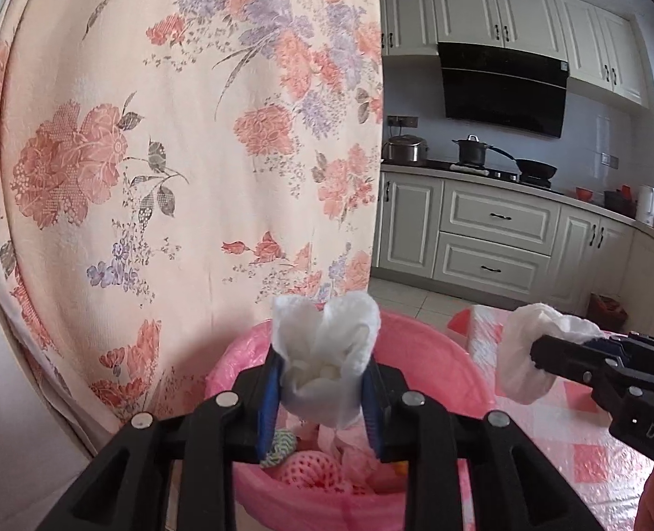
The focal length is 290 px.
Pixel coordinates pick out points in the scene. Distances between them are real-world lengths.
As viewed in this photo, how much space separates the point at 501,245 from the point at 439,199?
470 mm

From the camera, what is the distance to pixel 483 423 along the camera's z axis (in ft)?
0.21

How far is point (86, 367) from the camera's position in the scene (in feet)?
0.54

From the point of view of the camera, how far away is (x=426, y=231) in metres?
1.71

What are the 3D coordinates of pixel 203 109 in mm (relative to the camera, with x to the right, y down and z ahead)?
(-127, -165, 249)

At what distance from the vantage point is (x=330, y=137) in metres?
0.45

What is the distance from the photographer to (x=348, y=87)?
1.540ft

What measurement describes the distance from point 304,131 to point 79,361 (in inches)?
15.45

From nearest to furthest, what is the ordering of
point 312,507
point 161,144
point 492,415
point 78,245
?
point 492,415, point 312,507, point 78,245, point 161,144

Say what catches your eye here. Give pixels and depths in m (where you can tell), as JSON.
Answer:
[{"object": "crumpled white tissue", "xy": [325, 355], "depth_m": 0.098}, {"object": "floral curtain", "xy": [180, 155], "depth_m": 0.243}, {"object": "pink-lined trash bin", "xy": [371, 521]}]

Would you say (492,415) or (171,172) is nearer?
(492,415)

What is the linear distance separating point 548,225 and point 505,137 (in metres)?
0.78

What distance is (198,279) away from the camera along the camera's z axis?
296mm

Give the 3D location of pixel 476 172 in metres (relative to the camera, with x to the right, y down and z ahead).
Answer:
(0.903, -0.563, 1.503)

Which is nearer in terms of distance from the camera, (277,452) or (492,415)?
(492,415)

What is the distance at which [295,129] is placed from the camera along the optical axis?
35.4 cm

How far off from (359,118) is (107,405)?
62.2 centimetres

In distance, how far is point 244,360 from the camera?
25.7cm
